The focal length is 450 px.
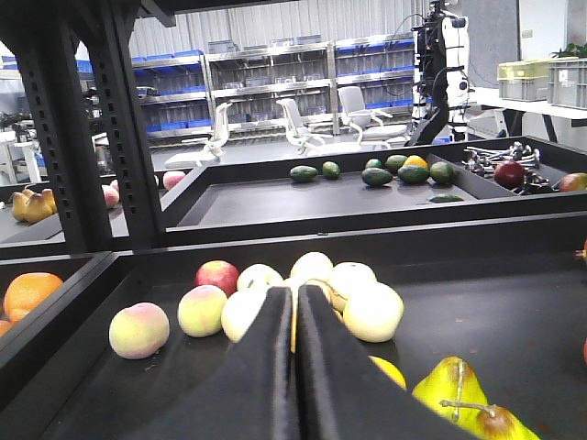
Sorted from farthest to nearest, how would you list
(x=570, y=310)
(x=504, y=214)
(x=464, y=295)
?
(x=504, y=214) > (x=464, y=295) > (x=570, y=310)

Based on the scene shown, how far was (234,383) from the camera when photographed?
0.07 m

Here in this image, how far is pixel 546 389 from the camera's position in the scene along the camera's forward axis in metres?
0.51

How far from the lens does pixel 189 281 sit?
86.8 centimetres

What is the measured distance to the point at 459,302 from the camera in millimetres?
701

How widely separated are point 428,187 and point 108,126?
904mm

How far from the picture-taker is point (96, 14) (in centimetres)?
77.7

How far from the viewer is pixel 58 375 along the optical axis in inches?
23.04

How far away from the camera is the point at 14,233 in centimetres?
132.6

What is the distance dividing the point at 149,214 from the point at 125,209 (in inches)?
1.78

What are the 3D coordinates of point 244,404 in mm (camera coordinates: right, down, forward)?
(-7, 29, 66)

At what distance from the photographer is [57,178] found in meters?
0.87

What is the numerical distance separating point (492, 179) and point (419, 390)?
96.5cm

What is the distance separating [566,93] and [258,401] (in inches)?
102.90

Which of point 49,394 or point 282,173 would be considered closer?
point 49,394

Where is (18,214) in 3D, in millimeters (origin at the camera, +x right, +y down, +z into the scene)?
(-846, 21, 1423)

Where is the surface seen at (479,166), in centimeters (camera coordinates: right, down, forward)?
(57.8, -12.6, 139.8)

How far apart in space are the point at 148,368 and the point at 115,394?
55 mm

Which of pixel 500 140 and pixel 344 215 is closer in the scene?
pixel 344 215

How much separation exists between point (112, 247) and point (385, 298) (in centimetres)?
62.4

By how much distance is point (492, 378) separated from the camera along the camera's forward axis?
1.741 ft

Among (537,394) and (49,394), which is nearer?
(537,394)

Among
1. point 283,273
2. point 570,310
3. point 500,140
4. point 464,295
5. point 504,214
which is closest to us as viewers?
point 570,310
